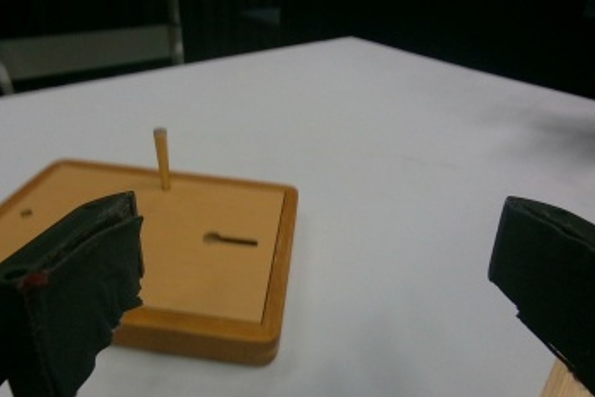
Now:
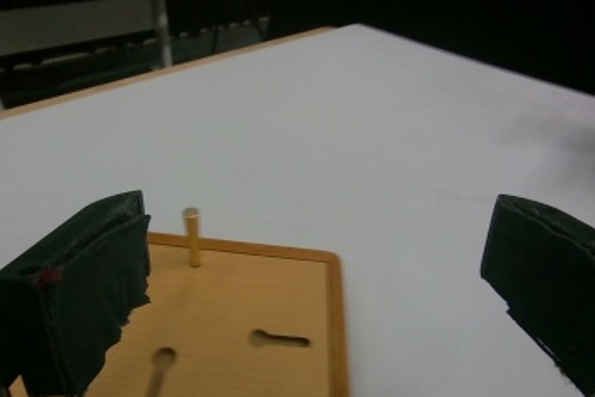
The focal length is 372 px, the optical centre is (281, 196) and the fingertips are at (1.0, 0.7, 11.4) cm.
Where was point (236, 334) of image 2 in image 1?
[192, 235]
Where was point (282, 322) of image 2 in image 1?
[235, 229]
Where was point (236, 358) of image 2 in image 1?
[190, 252]
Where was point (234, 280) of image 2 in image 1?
[198, 200]
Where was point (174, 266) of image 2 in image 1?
[147, 189]
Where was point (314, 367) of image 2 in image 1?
[258, 260]
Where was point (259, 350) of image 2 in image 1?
[212, 247]
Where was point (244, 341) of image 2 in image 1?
[199, 240]
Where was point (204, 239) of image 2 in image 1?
[177, 173]
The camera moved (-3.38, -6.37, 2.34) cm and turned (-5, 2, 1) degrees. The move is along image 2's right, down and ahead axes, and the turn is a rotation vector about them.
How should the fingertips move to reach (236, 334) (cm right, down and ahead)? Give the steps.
In image 1: (192, 235)
Lens distortion: small
Corrected for the turn = (192, 235) rotated by (5, -2, -1) degrees = (179, 204)
Shift in y = 204 − 334 = -130 px
Pixels from centre = 204 − 196 = 8 px
Depth = (focal length × move down − pixels from centre × move ahead) ÷ shift = (372 × (-6.37) − 8 × 2.34) ÷ (-130) = (-2369.64 − 18.72) ÷ (-130) = -2388.36 ÷ (-130) = 18.4 cm
Right of the camera = (x − centre x) × depth ÷ focal length = (236 − 281) × 18.4 ÷ 372 = -2.2 cm
Down from the camera = (y − centre y) × depth ÷ focal length = (334 − 196) × 18.4 ÷ 372 = 6.8 cm
Offset = (right, down, depth) − fingertips = (-2.2, 6.8, 18.4) − (1.0, 0.7, 11.4) = (-3.2, 6.1, 7.0) cm
Between the fingers? no
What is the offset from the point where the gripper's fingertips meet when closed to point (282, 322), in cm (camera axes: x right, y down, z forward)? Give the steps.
In image 1: (235, 229)
Lens distortion: small
Corrected for the turn = (235, 229) rotated by (5, -2, -1) degrees = (222, 197)
Shift in y = 197 − 322 = -125 px
Pixels from centre = 197 − 196 = 1 px
Depth = (focal length × move down − pixels from centre × move ahead) ÷ shift = (372 × (-6.37) − 1 × 2.34) ÷ (-125) = (-2369.64 − 2.34) ÷ (-125) = -2371.98 ÷ (-125) = 19.0 cm
Right of the camera = (x − centre x) × depth ÷ focal length = (282 − 281) × 19.0 ÷ 372 = 0.1 cm
Down from the camera = (y − centre y) × depth ÷ focal length = (322 − 196) × 19.0 ÷ 372 = 6.4 cm
Offset = (right, down, depth) − fingertips = (0.1, 6.4, 19.0) − (1.0, 0.7, 11.4) = (-0.9, 5.7, 7.6) cm
Between the fingers? no
